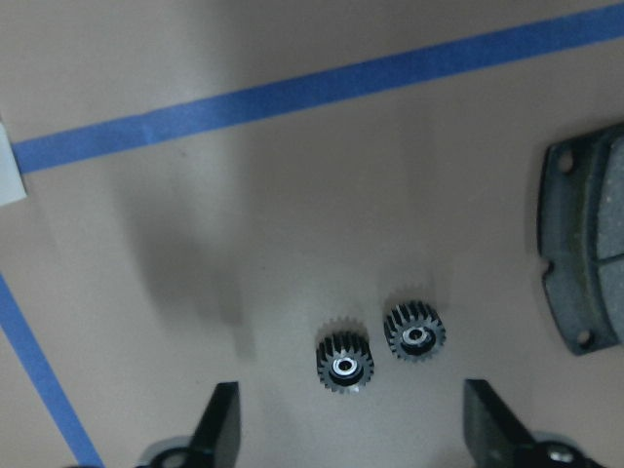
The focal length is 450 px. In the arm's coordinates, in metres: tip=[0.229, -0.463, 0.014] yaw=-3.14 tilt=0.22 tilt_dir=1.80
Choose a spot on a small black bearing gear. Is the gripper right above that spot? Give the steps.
Small black bearing gear: at (345, 365)
Spot straight below the gripper: (345, 372)
Offset right in the image: about 0.001 m
Offset up in the image: about 0.002 m
Image right, in the arm's axes = (cos(yaw), sin(yaw)) = (cos(-3.14), sin(-3.14)) = (-1.000, -0.002)
Image up, in the arm's axes = (-sin(yaw), cos(yaw)) = (0.002, -1.000)
Move = offset right * image right + offset up * image up = 0.001 * (-1.000, -0.002) + 0.002 * (0.002, -1.000) = (-0.001, -0.002) m
New position = tip + move = (0.229, -0.463) + (-0.001, -0.002) = (0.228, -0.465) m
Length of the move = sqrt((-0.001)^2 + (-0.002)^2) = 0.002 m
Lined up (within 0.02 m)? 0.002 < 0.02, so yes
